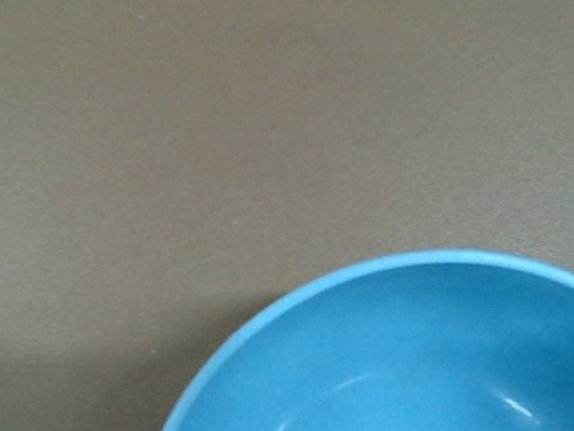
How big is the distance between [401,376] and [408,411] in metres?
0.010

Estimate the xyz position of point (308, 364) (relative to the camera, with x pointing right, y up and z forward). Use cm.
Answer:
(0.6, -3.8, 16.6)

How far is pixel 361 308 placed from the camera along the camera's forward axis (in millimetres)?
156

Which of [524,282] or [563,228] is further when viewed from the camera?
[563,228]

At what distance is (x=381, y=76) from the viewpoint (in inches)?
7.94

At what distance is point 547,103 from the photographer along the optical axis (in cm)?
20.3

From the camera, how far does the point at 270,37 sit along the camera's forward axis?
202 mm

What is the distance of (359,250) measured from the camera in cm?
19.3

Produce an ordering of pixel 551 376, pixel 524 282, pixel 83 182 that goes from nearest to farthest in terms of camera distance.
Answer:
pixel 524 282, pixel 551 376, pixel 83 182

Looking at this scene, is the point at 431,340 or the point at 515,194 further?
the point at 515,194

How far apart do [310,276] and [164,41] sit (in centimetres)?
8.3

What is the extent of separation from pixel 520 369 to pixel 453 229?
0.046 m

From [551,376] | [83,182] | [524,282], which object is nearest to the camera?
[524,282]

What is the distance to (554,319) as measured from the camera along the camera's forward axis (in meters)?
0.149

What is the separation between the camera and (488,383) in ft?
0.570

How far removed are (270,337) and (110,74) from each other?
0.098 meters

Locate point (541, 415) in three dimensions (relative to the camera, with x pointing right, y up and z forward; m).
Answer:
(0.067, -0.053, 0.172)

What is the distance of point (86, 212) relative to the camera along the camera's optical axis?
0.619 feet

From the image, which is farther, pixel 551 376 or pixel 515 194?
pixel 515 194

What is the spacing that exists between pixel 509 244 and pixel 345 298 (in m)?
0.069

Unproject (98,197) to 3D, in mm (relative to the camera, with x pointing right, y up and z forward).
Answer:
(-55, 5, 190)

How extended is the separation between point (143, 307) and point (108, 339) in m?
0.014

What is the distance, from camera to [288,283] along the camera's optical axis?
0.190 m
